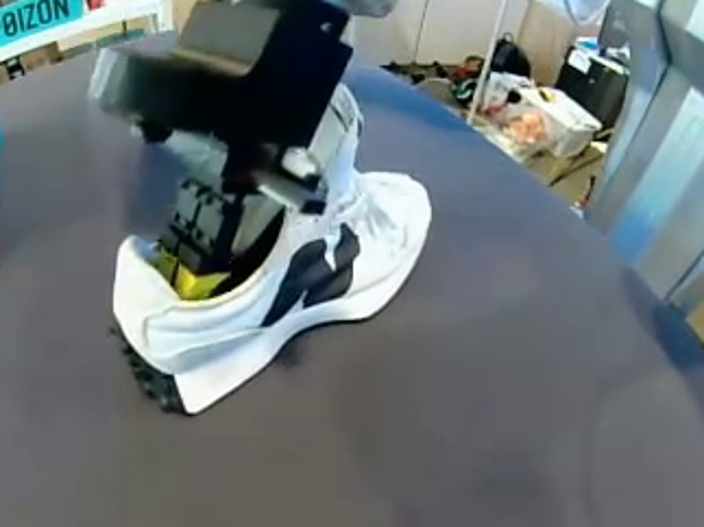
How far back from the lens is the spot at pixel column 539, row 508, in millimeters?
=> I'd say 271 millimeters.
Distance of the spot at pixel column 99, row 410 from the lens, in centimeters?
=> About 28.7 centimeters from the camera.
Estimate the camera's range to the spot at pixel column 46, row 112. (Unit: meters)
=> Close to 0.621 meters.
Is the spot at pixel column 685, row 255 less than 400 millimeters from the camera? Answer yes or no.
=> no
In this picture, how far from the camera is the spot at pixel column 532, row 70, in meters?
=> Roughly 2.766 meters from the viewpoint.
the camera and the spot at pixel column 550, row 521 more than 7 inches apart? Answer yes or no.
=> yes
